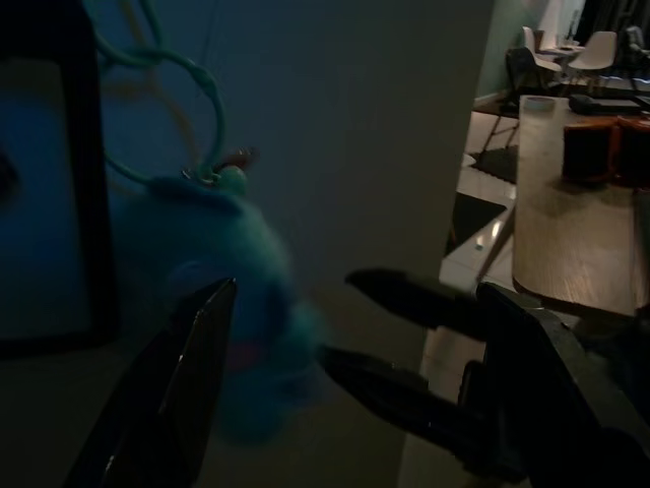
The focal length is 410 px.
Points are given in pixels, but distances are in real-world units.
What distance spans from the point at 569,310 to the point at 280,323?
38.9 cm

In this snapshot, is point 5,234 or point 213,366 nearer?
point 213,366

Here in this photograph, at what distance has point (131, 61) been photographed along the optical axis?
13.4 centimetres

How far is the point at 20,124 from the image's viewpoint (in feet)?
0.35

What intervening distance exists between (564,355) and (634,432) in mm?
15

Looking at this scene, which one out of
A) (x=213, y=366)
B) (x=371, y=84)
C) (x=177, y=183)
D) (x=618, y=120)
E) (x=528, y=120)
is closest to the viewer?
(x=213, y=366)

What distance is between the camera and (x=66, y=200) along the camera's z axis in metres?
0.12

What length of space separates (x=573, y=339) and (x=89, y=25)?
13.5 cm

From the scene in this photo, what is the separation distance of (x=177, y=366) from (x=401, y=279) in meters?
0.15

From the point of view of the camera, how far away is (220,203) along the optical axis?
0.14 metres

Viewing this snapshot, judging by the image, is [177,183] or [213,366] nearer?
[213,366]

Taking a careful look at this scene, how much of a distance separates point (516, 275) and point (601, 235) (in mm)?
153

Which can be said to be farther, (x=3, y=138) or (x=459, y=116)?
(x=459, y=116)

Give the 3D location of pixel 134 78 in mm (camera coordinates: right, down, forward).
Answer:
(-64, -56, 136)

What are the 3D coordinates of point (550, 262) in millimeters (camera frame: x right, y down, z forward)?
(256, 20, 458)

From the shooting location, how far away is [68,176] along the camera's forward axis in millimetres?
118

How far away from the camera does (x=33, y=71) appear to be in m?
0.10

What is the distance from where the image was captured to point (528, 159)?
71.0cm

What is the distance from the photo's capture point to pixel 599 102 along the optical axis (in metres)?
0.92

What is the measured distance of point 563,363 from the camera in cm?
7.2

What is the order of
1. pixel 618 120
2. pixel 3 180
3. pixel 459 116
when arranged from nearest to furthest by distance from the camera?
1. pixel 3 180
2. pixel 459 116
3. pixel 618 120

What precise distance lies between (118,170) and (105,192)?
0.02m

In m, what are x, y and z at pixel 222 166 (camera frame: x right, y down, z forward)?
(-0.043, -0.033, 0.172)
